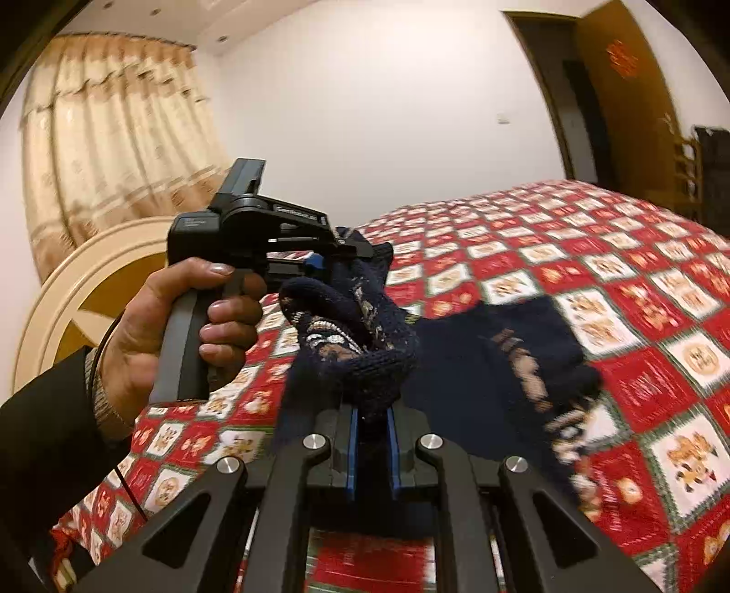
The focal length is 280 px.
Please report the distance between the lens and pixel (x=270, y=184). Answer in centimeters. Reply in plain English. Depth: 196.6cm.
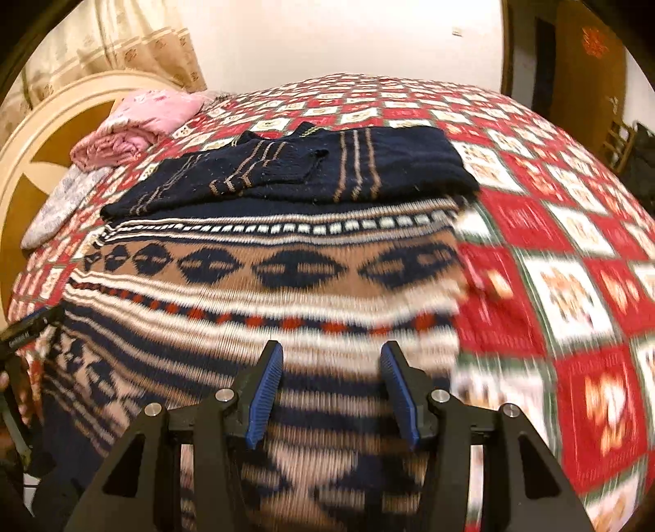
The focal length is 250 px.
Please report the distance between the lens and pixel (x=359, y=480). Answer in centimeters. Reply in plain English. Depth: 9.5cm.
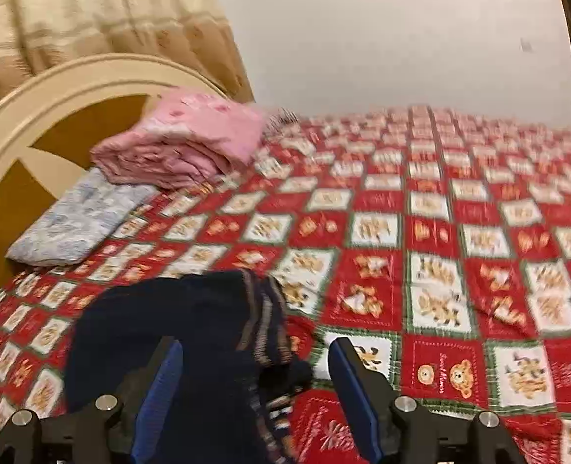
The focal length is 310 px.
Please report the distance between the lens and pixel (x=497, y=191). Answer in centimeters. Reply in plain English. Depth: 54.6cm.
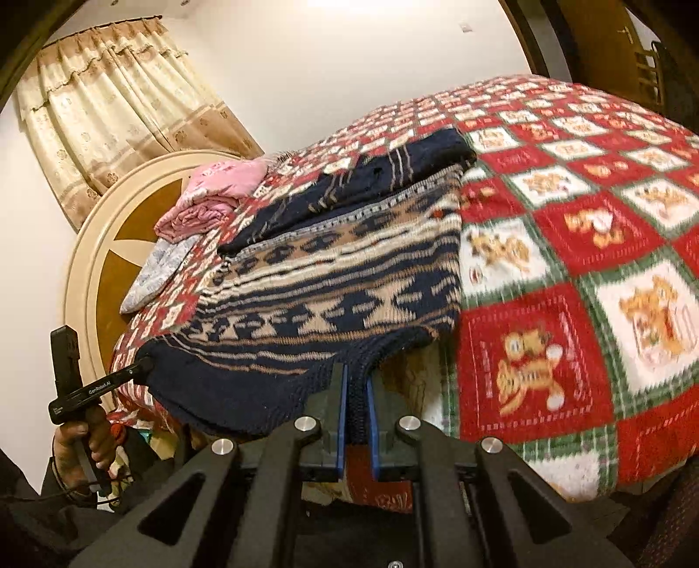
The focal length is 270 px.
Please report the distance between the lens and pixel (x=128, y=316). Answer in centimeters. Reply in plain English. Depth: 90.5cm.
